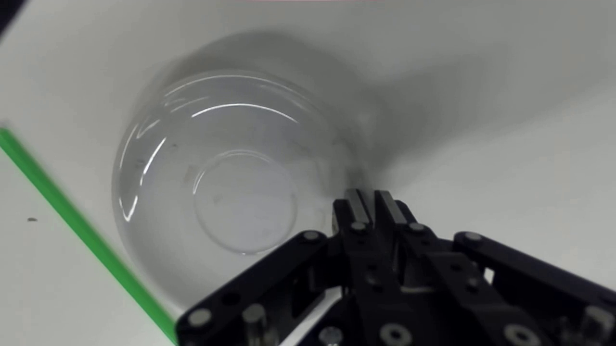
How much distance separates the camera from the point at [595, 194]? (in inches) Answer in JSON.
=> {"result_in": 6.4}
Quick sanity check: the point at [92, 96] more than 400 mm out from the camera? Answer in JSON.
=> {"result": false}
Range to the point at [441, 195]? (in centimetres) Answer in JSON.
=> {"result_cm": 17.6}
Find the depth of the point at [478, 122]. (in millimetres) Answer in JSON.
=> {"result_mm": 165}
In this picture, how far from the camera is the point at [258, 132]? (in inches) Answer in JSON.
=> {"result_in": 7.2}
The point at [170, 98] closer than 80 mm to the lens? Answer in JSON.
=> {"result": false}
